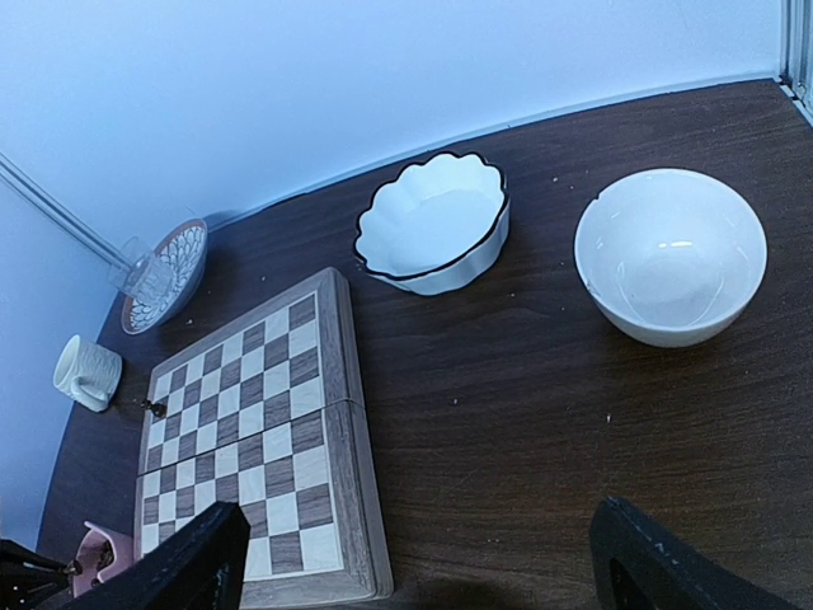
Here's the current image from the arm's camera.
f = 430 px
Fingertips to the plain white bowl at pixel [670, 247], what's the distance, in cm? Close to 25.0 cm.
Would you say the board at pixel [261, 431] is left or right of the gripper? I'd say left.
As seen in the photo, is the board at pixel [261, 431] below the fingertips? No.
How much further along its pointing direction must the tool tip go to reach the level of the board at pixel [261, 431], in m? Around 0.198 m forward.
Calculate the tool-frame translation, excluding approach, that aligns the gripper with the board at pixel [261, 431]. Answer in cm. It's 12.8 cm left and 14.4 cm down.
